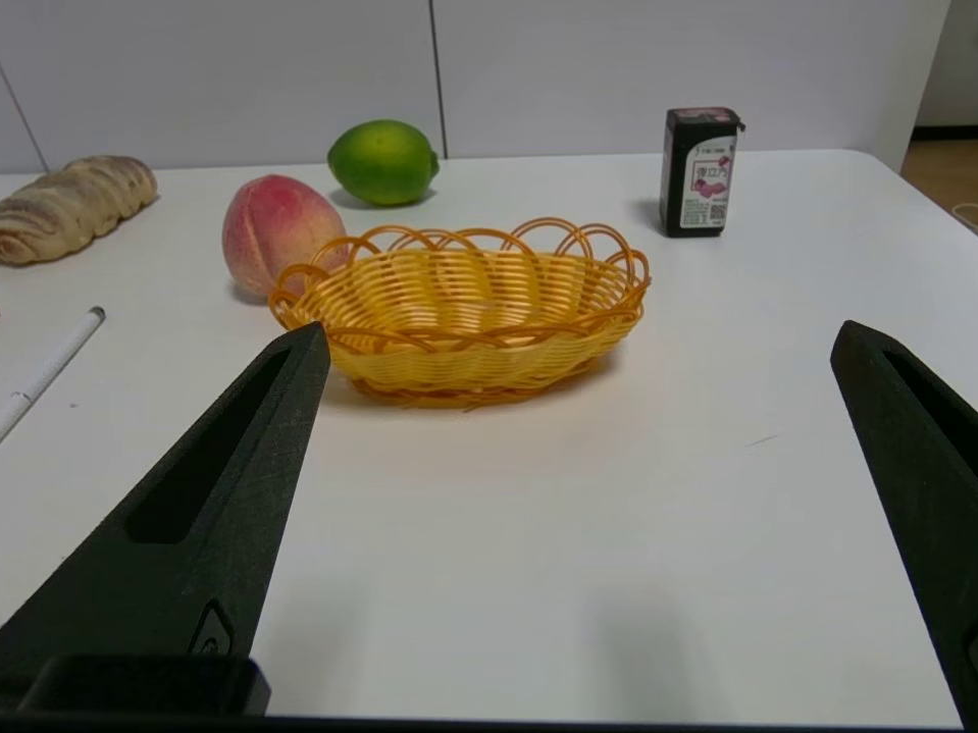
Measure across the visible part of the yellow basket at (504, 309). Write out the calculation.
True span ≈ 16.8 cm
Edges: (280, 323), (642, 306)
Span in the image = √((642 − 280)² + (323 − 306)²) = 362 px
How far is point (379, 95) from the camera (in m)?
0.614
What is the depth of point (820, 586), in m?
0.234
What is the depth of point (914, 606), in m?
0.225
